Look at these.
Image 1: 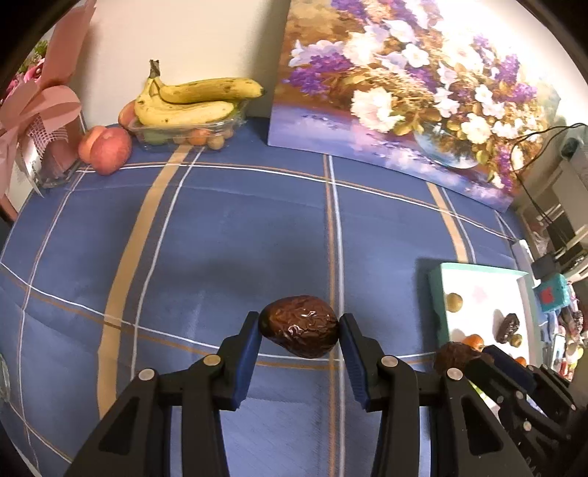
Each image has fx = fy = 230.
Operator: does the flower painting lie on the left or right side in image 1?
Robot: Right.
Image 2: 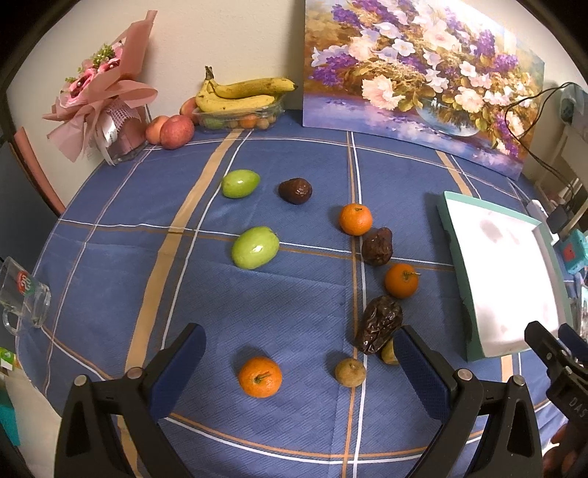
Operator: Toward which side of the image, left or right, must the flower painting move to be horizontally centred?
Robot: Left.
